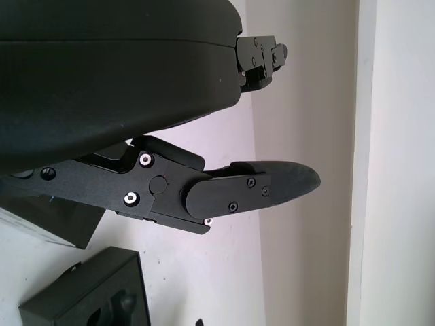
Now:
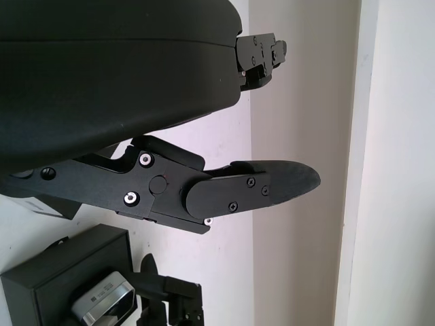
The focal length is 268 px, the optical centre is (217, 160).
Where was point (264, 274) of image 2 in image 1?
[273, 279]
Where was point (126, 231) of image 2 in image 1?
[137, 252]
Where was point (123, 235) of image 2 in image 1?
[134, 257]
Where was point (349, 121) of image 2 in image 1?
[351, 123]
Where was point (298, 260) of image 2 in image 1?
[307, 264]
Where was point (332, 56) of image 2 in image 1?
[331, 60]
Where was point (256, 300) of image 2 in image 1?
[267, 305]
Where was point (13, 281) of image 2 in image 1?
[33, 313]
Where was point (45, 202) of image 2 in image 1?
[58, 235]
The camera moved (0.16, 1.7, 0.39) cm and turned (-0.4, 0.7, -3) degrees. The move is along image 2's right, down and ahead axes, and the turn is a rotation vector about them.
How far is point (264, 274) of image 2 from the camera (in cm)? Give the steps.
Match in image 1: (273, 279)
Lens distortion: small
Corrected for the turn = (273, 279) rotated by (0.4, -0.7, 3) degrees = (263, 279)
Shift in y = 279 − 274 = 5 px, too small to triangulate
Depth ≈ 75.6 cm
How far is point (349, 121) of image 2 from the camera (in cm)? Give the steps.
Match in image 1: (351, 123)
Lens distortion: small
Corrected for the turn = (351, 123) rotated by (0.4, -0.7, 3) degrees = (349, 128)
Shift in y = 128 − 121 = 7 px, too small to triangulate
Depth ≈ 57.0 cm
